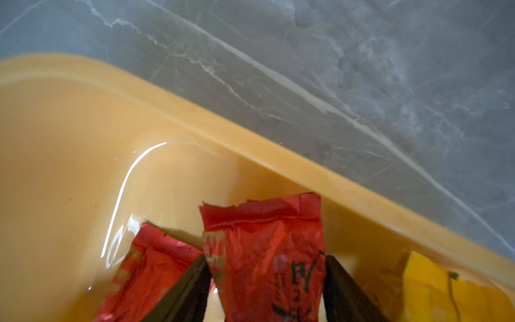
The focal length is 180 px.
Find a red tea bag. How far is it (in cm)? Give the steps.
Location: (263, 238)
Edges: (209, 266), (324, 256)
Size in the image = √((324 − 209)² + (266 − 256)²) = 115 px
Actual size ≈ 4.7 cm
Distance = focal length × actual size ÷ size in the image = 180 × 4.7 ÷ 115 = 7.4 cm
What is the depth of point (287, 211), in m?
0.077
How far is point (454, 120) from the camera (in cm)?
10.2
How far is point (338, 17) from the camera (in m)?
0.102
